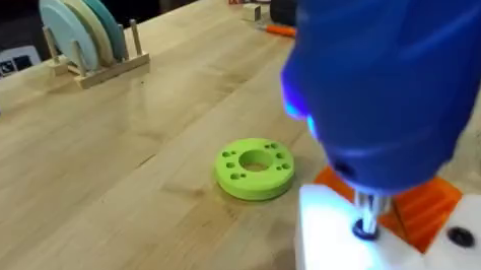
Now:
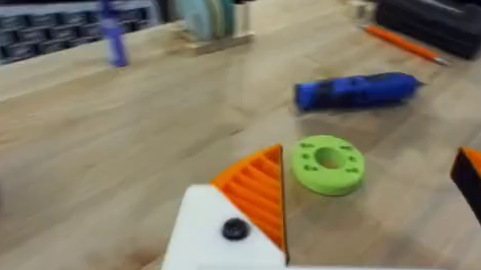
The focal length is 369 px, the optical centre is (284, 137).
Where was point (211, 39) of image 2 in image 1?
[100, 67]
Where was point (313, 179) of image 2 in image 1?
[243, 186]
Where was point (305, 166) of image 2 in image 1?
[233, 176]
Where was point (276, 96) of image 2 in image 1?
[186, 112]
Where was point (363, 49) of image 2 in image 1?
[267, 48]
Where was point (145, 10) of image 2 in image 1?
[25, 60]
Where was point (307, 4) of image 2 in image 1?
[201, 16]
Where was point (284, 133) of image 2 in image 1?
[202, 148]
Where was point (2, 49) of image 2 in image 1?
out of view
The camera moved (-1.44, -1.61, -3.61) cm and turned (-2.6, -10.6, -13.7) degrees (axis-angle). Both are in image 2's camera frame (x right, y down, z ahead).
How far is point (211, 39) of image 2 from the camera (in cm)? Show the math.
Match in image 1: (100, 67)
Lens distortion: small
With the camera's turn undone = (100, 67) rotated by (2.6, 10.6, 13.7) degrees = (199, 23)
Disparity in y = 23 − 39 = -16 px
Pixels from centre = 23 − 137 = -114 px
Depth = (focal length × move down − pixels from centre × move ahead) / disparity = (369 × (-1.61) − (-114) × (-3.61)) / (-16) = (-594.09 − 411.54) / (-16) = -1005.63 / (-16) = 62.9 cm
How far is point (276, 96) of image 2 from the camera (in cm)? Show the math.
Match in image 1: (186, 112)
Lens distortion: small
With the camera's turn undone = (186, 112) rotated by (2.6, 10.6, 13.7) degrees = (266, 82)
Disparity in y = 82 − 96 = -14 px
Pixels from centre = 82 − 137 = -55 px
Depth = (focal length × move down − pixels from centre × move ahead) / disparity = (369 × (-1.61) − (-55) × (-3.61)) / (-14) = (-594.09 − 198.55) / (-14) = -792.64 / (-14) = 56.6 cm
